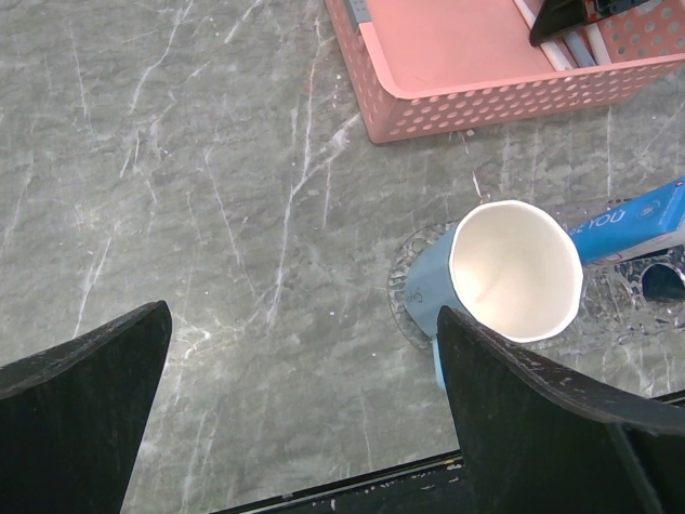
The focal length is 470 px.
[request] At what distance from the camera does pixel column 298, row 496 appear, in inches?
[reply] The depth is 12.6 inches.
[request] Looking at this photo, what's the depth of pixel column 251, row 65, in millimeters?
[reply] Close to 400 millimeters.
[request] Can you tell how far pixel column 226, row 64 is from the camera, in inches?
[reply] 15.6 inches.
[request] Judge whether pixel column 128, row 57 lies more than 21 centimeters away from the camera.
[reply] Yep.
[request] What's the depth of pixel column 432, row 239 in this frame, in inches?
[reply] 15.4 inches or so.
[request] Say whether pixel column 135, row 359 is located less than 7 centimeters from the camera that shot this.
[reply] Nope.
